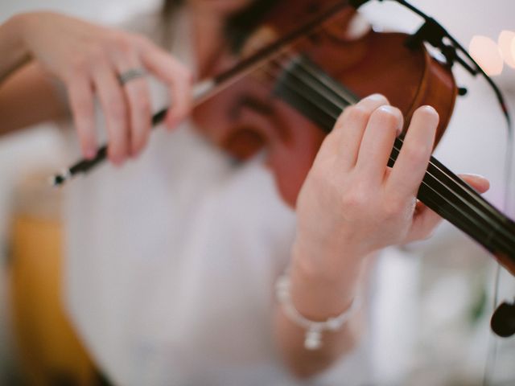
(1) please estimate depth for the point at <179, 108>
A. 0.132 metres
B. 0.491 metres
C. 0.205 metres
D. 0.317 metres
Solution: D
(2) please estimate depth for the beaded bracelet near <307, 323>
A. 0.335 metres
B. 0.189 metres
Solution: A
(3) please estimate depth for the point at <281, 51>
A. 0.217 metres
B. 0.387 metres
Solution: B
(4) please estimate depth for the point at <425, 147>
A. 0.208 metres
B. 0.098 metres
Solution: A
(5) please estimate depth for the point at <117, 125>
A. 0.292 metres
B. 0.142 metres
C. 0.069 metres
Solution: A
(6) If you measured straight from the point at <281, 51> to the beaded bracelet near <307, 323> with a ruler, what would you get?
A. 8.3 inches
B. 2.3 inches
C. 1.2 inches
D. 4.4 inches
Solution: A
